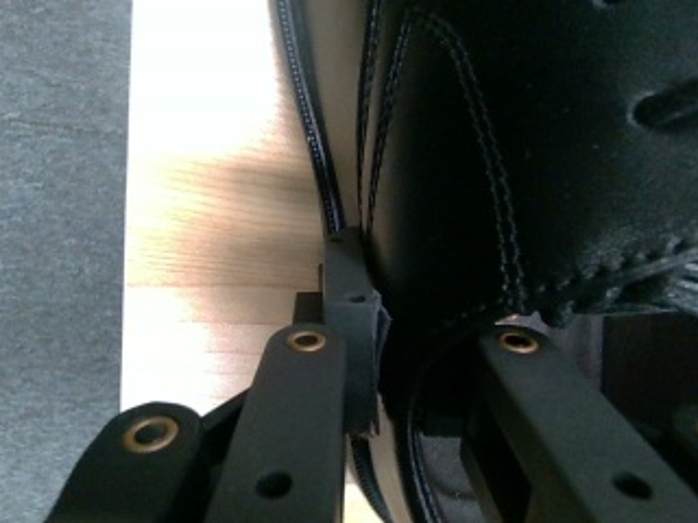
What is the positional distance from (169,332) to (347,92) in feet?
0.326

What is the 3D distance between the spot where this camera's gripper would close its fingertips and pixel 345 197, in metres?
0.027

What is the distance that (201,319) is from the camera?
0.156m

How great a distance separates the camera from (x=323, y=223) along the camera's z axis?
15.5 cm

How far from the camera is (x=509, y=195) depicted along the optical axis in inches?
2.62

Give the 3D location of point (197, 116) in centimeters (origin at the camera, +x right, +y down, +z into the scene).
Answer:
(-4.6, -4.4, 14.1)

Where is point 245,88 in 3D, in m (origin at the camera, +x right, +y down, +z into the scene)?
(-0.031, -0.052, 0.142)

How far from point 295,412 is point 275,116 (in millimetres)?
108

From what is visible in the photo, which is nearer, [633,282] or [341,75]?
[633,282]

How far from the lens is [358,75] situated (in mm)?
94

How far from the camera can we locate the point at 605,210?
61mm

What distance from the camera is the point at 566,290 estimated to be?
64 millimetres

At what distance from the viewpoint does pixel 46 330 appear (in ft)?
2.570

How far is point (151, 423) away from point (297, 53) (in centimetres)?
10.6

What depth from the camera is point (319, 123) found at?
13.3cm

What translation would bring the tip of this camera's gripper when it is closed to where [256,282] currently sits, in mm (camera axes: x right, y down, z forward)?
(-37, 5, 46)

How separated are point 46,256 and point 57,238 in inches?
1.39

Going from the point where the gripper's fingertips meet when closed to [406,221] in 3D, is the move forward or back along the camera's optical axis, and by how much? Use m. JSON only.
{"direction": "back", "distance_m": 0.029}

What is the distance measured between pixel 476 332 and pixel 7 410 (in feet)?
3.241

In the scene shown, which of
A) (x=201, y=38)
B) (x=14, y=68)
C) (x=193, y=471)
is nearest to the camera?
(x=193, y=471)

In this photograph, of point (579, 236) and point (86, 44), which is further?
point (86, 44)

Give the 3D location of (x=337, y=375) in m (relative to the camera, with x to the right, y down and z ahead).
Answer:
(-0.002, 0.017, 0.069)

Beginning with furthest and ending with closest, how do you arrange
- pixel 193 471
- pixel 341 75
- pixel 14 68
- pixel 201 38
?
pixel 14 68 → pixel 201 38 → pixel 341 75 → pixel 193 471

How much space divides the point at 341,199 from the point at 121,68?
2.335 ft

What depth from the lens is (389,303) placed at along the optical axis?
0.088 m

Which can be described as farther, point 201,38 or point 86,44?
point 86,44

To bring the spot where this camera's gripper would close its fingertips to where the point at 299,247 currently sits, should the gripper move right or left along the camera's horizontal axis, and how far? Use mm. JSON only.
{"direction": "left", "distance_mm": 23}
